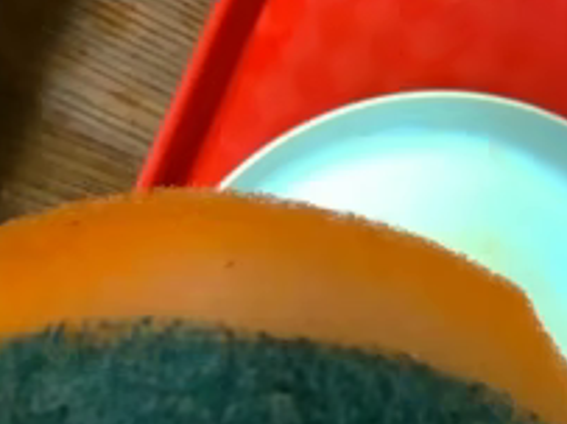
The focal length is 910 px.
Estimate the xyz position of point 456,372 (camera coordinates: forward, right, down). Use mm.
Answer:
(70, 13, 12)

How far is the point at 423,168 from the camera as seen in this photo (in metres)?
0.270

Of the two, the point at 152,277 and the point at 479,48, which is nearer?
the point at 152,277

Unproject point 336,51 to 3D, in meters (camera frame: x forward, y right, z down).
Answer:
(0.273, 0.015, -0.046)

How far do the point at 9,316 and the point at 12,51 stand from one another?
0.196 meters

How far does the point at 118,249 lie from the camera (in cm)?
7.3

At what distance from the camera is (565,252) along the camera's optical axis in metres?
0.278

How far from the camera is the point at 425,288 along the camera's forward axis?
2.94 inches

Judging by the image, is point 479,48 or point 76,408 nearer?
point 76,408

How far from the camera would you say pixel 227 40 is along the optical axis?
0.259 metres

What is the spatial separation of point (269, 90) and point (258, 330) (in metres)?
0.206

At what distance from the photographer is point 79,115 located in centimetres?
25.6

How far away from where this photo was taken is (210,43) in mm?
252

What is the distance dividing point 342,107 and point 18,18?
0.311 ft

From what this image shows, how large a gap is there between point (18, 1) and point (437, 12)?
12.1 cm

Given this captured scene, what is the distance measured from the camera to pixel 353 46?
0.900 ft

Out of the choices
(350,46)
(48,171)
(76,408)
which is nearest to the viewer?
(76,408)

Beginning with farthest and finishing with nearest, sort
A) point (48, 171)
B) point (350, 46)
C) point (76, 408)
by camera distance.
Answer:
1. point (350, 46)
2. point (48, 171)
3. point (76, 408)

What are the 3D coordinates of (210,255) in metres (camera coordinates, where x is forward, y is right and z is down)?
(0.072, -0.006, 0.004)

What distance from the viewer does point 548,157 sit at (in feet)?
0.895

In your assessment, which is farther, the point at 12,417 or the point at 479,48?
the point at 479,48

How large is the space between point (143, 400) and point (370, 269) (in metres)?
0.021
